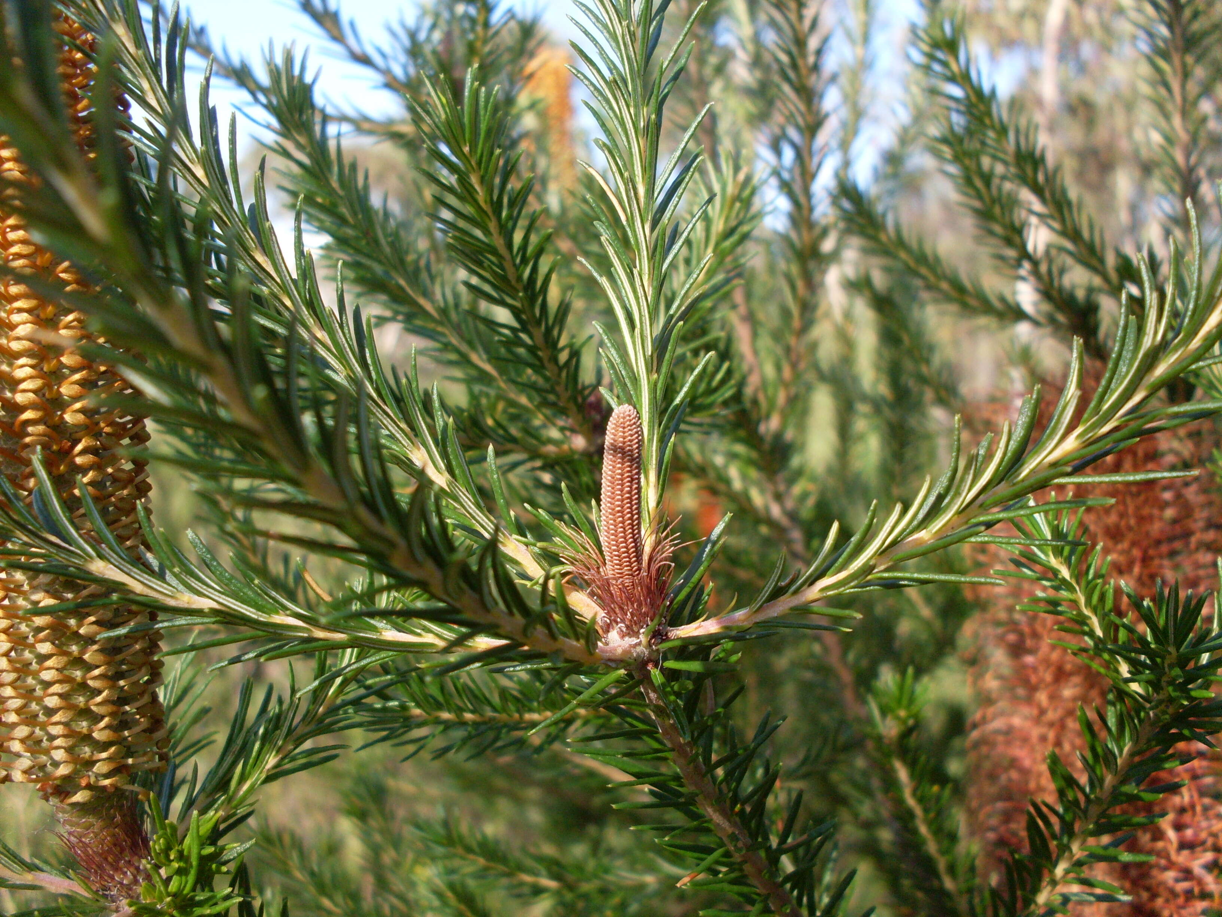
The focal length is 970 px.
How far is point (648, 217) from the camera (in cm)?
20.0
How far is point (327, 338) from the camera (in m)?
0.198
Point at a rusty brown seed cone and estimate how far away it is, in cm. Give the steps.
Location: (625, 539)
Edges: (622, 405), (629, 637)
Apparent size = sqrt((629 - 622)^2 + (637 - 405)^2) = 232 px
Real size: about 4.4 cm
Distance from the camera = focal length * real size / apparent size = 970 * 4.4 / 232 = 18.4 cm
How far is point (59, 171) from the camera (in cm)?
10.5
